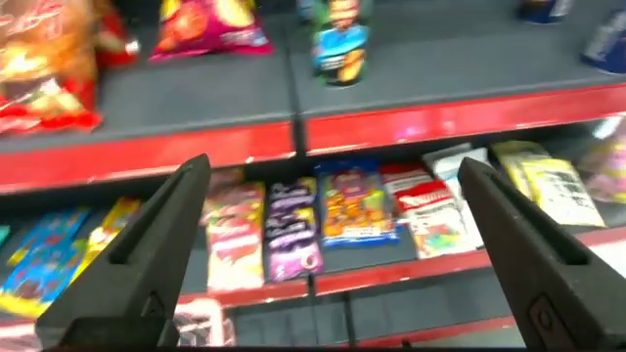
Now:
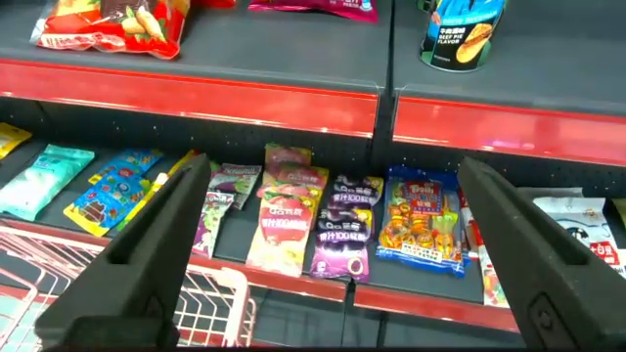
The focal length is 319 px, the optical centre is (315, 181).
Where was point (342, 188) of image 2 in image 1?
[280, 194]
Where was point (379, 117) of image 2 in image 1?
[295, 138]
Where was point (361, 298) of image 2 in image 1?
[322, 287]
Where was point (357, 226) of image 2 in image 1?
[302, 225]
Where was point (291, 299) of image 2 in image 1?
[260, 309]
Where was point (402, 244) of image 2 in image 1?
[344, 230]
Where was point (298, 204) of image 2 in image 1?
[244, 221]
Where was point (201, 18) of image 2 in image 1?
[108, 79]
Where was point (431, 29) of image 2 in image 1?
[316, 60]
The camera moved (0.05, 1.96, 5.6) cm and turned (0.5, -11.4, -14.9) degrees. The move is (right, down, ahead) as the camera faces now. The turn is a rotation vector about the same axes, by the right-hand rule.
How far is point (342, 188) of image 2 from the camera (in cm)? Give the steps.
In image 1: (280, 194)
Lens distortion: small
Without the rotation = (280, 194) rotated by (-0.5, 11.4, 14.9) degrees = (340, 196)
Shift in y = 196 − 188 = 8 px, too small to triangulate
Depth by eye ≈ 70.9 cm
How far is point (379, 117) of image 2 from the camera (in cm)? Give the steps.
In image 1: (295, 138)
Lens distortion: small
Without the rotation = (295, 138) rotated by (-0.5, 11.4, 14.9) degrees = (370, 145)
Shift in y = 145 − 117 = 28 px
Pixels from centre = 145 − 181 = -36 px
Depth = (focal length × move down − pixels from centre × move ahead) ÷ shift = (319 × 1.96 − (-36) × 5.6) ÷ 28 = (625.24 − (-201.6)) ÷ 28 = 826.84 ÷ 28 = 29.5 cm
